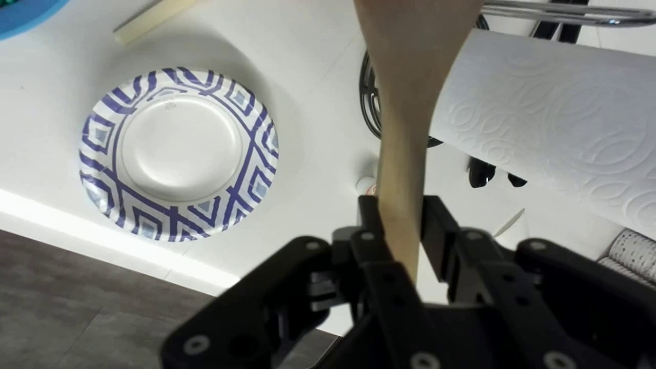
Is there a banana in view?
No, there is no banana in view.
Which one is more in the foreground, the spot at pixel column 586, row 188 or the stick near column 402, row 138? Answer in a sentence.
Of the spot at pixel column 586, row 188 and the stick near column 402, row 138, the camera is closer to the stick near column 402, row 138.
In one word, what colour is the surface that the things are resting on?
White
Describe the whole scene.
A black gripper holds a wooden utensil above a white surface. A white plate with a blue geometric pattern on its rim lies to the left, and a roll of white paper towel is on the right. A grey floor shows at the lower left.
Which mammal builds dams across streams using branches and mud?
The beaver
